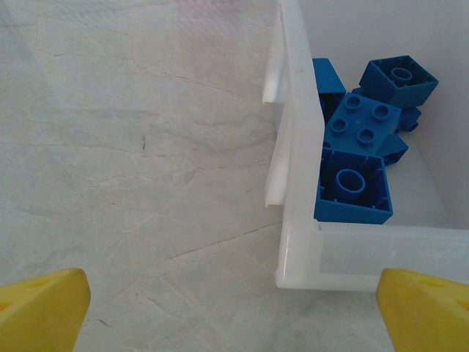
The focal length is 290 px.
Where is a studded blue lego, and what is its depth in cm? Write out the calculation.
Pixel: (398, 82)
Edge pixels: (367, 65), (428, 96)
Size in the image = sqrt((428 - 367)**2 + (96 - 65)**2) = 68 px
True size ~ 4.3 cm
Distance = focal length * true size / size in the image = 290 * 4.3 / 68 = 18.3 cm
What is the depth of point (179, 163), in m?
0.184
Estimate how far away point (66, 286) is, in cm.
8.2
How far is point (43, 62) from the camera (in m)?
0.242
